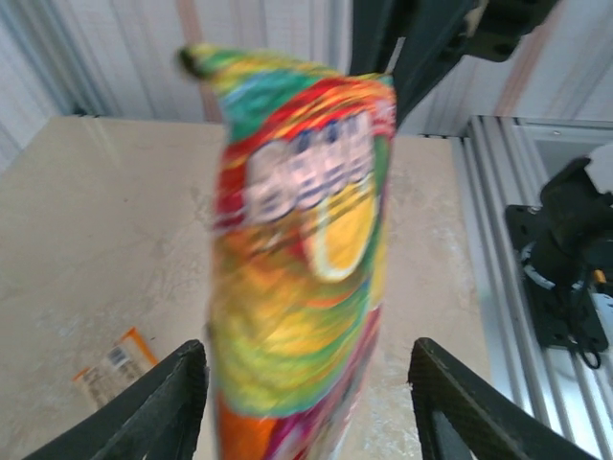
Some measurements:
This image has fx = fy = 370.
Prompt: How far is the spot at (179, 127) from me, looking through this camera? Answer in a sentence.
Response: The range from the camera to the spot at (179, 127) is 64.7 cm.

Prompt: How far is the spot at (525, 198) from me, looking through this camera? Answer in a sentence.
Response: The range from the camera to the spot at (525, 198) is 53.3 cm.

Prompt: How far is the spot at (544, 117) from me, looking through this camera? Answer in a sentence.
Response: The range from the camera to the spot at (544, 117) is 63.8 cm.

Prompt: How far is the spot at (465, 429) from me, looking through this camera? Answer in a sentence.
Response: The range from the camera to the spot at (465, 429) is 6.9 cm.

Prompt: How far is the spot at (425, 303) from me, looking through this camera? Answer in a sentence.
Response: The range from the camera to the spot at (425, 303) is 43.8 cm.

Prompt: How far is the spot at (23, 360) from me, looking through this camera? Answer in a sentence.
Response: The range from the camera to the spot at (23, 360) is 40.3 cm.

